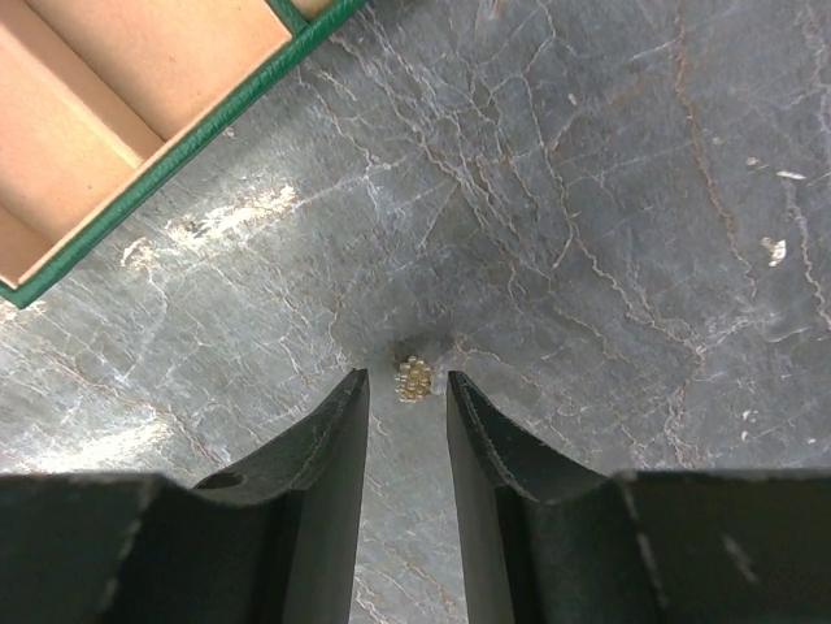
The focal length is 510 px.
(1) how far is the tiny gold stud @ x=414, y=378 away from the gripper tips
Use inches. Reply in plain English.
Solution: From the fingertips, the distance to the tiny gold stud @ x=414, y=378 comes to 0.2 inches.
